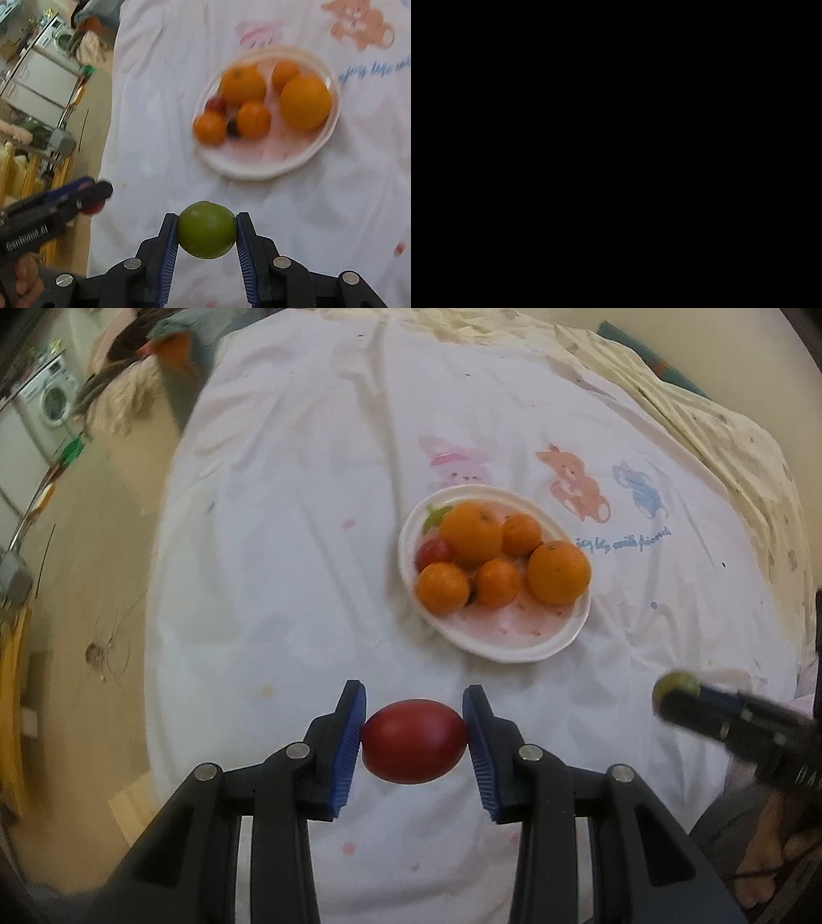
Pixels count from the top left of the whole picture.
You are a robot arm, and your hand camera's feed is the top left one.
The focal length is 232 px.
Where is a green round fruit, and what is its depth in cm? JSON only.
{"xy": [206, 229], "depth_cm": 10.8}
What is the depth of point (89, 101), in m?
1.958
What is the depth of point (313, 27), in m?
0.283
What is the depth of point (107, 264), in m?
0.298
